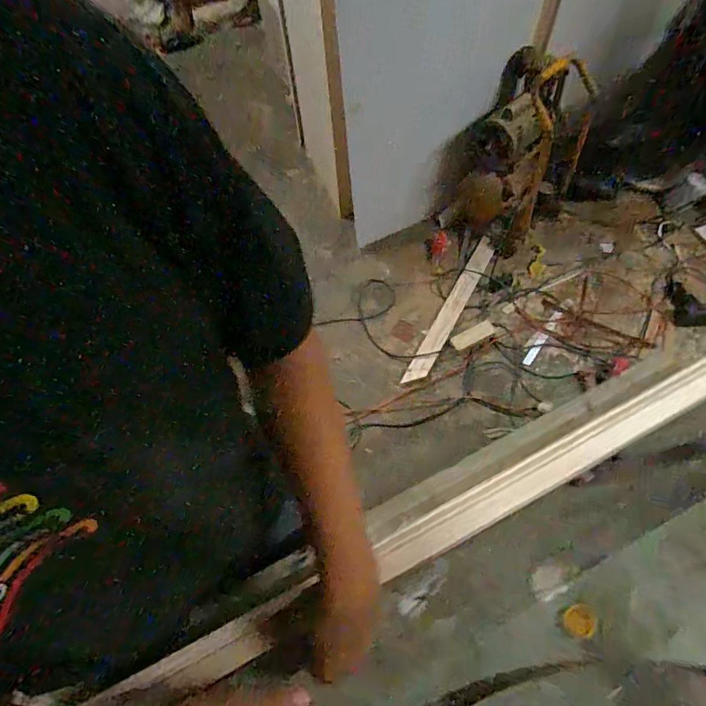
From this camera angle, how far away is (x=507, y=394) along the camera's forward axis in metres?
1.54

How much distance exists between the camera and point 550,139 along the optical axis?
1.59 meters

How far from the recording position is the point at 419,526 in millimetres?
496

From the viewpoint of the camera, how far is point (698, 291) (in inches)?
67.01

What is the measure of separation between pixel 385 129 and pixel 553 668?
144.3 cm

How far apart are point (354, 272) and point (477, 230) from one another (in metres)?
0.56

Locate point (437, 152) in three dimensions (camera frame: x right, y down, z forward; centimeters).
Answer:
(33.2, -79.1, 173.5)

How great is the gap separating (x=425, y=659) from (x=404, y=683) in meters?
0.03

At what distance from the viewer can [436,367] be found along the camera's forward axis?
64.03 inches

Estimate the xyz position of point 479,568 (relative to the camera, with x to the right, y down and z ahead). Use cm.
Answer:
(14.7, 25.0, 51.1)

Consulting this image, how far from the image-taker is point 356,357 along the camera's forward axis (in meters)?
1.64

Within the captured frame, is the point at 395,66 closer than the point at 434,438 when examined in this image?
Yes

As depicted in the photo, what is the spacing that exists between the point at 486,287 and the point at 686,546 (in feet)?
4.43

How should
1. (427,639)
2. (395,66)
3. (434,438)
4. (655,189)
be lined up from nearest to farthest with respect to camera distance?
(427,639), (395,66), (434,438), (655,189)

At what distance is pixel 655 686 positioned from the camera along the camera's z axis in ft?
1.46

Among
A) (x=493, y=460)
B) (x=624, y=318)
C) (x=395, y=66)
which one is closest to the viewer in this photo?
(x=493, y=460)

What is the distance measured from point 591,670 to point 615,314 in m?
1.52

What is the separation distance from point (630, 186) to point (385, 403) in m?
1.46

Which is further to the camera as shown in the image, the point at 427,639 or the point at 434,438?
the point at 434,438

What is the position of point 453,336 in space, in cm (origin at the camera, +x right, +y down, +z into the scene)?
(38.0, -6.3, 166.6)

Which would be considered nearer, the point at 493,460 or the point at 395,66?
the point at 493,460

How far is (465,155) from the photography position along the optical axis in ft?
5.64

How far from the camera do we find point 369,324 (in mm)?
1744
